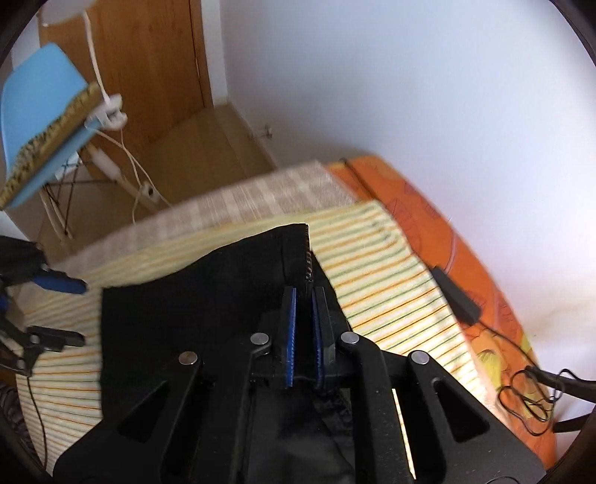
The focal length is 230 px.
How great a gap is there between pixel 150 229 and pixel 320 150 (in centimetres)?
32.7

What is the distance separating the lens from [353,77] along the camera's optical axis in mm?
250

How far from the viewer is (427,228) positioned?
0.217m

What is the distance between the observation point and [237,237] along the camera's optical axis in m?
0.199

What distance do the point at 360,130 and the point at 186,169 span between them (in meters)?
0.793

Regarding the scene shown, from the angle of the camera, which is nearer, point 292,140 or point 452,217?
point 452,217

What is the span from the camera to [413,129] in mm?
208

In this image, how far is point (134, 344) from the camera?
135mm

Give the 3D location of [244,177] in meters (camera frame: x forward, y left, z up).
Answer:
(0.788, 0.193, 0.209)

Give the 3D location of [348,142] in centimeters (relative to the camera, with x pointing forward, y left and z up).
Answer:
(33.0, -7.6, 14.5)

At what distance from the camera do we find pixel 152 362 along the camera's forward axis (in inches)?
5.02

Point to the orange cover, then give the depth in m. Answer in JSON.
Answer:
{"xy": [466, 261], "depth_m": 0.192}

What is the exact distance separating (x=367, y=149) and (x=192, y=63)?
1278 mm

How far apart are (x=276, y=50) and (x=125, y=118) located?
401 millimetres

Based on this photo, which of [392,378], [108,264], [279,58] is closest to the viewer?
[392,378]

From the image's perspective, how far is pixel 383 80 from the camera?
210mm

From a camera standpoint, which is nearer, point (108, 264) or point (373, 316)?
point (373, 316)

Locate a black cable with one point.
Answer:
(522, 376)

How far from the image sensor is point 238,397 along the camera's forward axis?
0.048 meters
